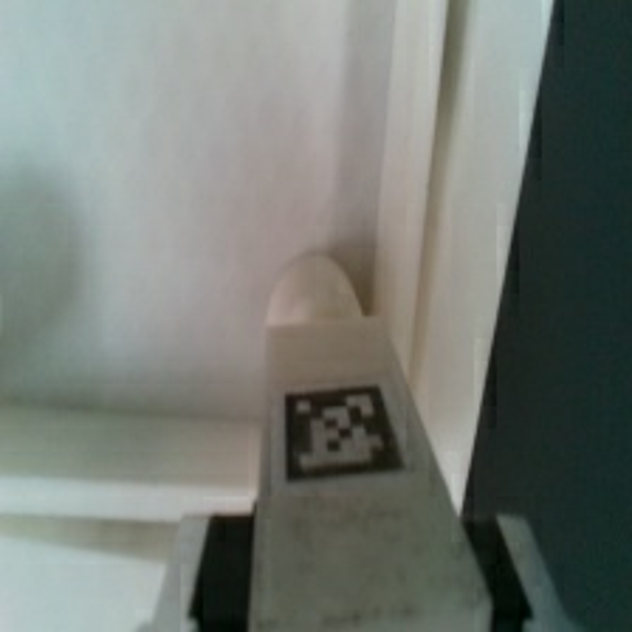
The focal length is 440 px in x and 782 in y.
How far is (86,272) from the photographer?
142 millimetres

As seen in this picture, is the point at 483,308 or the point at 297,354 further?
the point at 483,308

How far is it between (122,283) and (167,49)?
44mm

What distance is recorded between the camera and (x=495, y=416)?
0.171m

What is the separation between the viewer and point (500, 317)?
0.539ft

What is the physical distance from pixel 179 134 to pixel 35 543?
0.080 meters

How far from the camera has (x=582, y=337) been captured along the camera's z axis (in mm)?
170

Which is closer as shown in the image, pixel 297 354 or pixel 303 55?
pixel 297 354

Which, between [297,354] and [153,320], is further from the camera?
[153,320]

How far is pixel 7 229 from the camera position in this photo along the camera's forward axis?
13.8 centimetres

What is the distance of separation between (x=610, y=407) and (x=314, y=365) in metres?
0.146

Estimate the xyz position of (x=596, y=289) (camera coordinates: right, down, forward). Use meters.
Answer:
(0.103, -0.005, 0.167)

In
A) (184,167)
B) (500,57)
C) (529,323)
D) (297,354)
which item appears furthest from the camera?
(529,323)

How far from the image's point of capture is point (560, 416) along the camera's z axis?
0.175m

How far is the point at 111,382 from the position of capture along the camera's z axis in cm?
15.0

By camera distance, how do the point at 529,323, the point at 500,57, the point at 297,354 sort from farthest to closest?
1. the point at 529,323
2. the point at 500,57
3. the point at 297,354

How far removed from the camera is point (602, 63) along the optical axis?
5.99 inches

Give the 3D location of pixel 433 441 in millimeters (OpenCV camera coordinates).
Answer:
(34, 22, 136)

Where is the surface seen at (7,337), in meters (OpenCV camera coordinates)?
(-0.100, 0.005, 0.143)

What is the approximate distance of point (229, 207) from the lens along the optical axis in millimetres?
144

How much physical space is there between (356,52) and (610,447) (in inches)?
5.40

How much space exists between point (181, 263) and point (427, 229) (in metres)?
0.078
